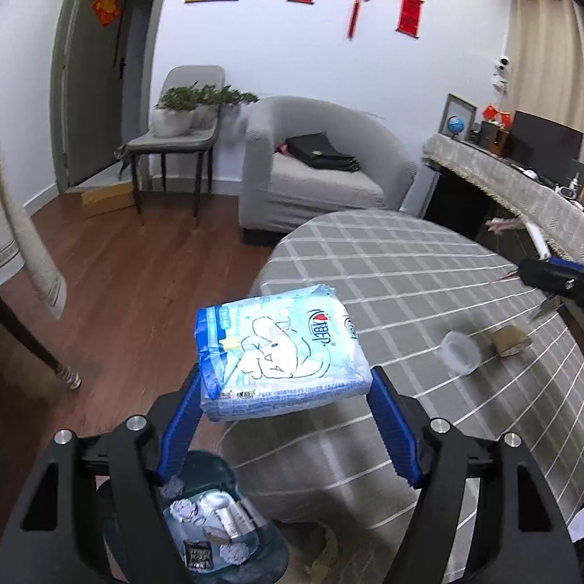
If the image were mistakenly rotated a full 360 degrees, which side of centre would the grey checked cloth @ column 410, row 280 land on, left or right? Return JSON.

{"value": "right"}

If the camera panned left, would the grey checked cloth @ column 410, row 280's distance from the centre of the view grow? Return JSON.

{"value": "yes"}

